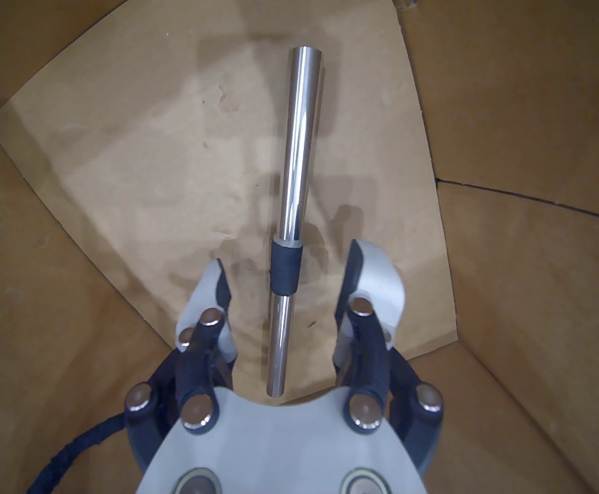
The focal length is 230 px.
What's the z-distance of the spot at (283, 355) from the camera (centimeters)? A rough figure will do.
14

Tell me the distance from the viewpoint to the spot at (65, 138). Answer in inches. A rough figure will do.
4

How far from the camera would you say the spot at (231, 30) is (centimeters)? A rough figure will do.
10

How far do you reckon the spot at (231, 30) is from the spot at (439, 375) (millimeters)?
262

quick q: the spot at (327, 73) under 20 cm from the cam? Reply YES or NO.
YES

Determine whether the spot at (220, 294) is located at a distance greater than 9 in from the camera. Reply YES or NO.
NO

